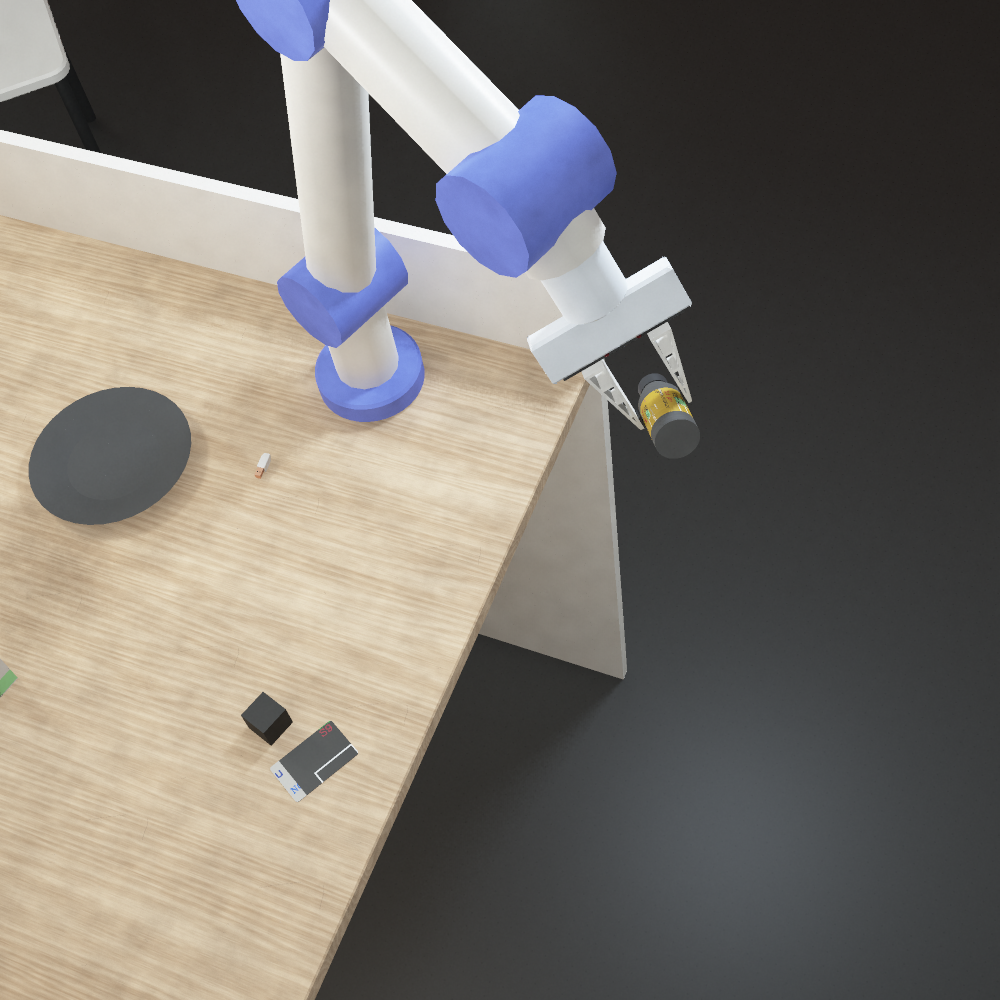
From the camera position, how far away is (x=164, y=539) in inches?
69.65

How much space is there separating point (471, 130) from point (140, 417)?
0.83 meters

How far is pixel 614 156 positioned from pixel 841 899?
5.807 ft

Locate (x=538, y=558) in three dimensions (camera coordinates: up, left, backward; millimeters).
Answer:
(-96, -63, -2356)

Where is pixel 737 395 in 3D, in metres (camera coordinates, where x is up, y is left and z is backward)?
(0.214, -0.486, -2.941)

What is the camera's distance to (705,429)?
9.530ft

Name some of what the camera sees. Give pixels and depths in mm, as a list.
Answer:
- plate [109, 455]: 1842 mm
- cube [267, 718]: 1585 mm

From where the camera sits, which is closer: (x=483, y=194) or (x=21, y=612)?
(x=483, y=194)

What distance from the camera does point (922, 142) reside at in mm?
3258

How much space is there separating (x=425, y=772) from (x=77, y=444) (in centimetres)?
100.1

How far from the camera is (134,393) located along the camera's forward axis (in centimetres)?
187.6

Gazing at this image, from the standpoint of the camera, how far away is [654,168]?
3303mm

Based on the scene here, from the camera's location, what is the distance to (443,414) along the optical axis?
5.988 ft

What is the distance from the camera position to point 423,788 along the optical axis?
100.80 inches

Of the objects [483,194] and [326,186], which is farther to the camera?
[326,186]

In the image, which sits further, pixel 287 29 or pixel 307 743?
pixel 307 743

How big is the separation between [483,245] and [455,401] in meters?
0.62

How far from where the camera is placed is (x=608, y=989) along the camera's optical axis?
234.2 cm
